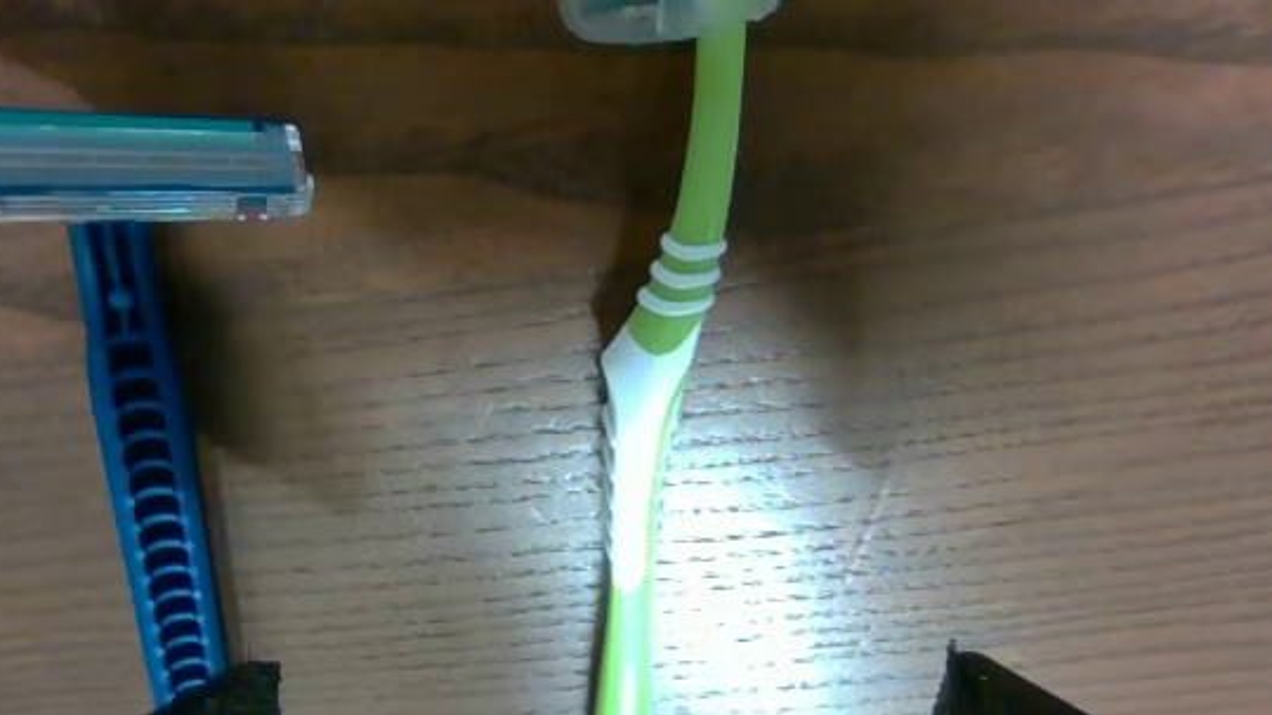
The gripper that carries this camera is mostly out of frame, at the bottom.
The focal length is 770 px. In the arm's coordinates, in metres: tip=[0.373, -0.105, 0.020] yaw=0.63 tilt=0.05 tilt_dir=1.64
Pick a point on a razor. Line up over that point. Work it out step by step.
Razor: pixel (133, 425)
Going straight down, the gripper lands at: (582, 562)
Error right in the picture ~ -0.060 m
Error up in the picture ~ 0.028 m
Picture right, in the arm's axes = (cos(yaw), sin(yaw)) = (cos(0.63), sin(0.63)) = (0.808, 0.589)
Picture up, in the arm's axes = (-sin(yaw), cos(yaw)) = (-0.589, 0.808)
Move = error right * picture right + error up * picture up = -0.060 * (0.808, 0.589) + 0.028 * (-0.589, 0.808) = (-0.065, -0.013) m
Goal = tip + move = (0.373, -0.105) + (-0.065, -0.013) = (0.308, -0.118) m
Distance to move = sqrt((-0.065)**2 + (-0.013)**2) = 0.066 m
Already lined up (within 0.02 m)? 0.066 >= 0.02, so no
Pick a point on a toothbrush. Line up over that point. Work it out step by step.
Toothbrush: pixel (636, 510)
Going straight down, the gripper lands at: (582, 562)
Error right in the picture ~ 0.008 m
Error up in the picture ~ 0.014 m
Picture right, in the arm's axes = (cos(yaw), sin(yaw)) = (cos(0.63), sin(0.63)) = (0.808, 0.589)
Picture up, in the arm's axes = (-sin(yaw), cos(yaw)) = (-0.589, 0.808)
Move = error right * picture right + error up * picture up = 0.008 * (0.808, 0.589) + 0.014 * (-0.589, 0.808) = (-0.002, 0.016) m
Goal = tip + move = (0.373, -0.105) + (-0.002, 0.016) = (0.371, -0.089) m
Distance to move = sqrt((-0.002)**2 + 0.016**2) = 0.016 m
Already lined up (within 0.02 m)? 0.016 < 0.02, so yes
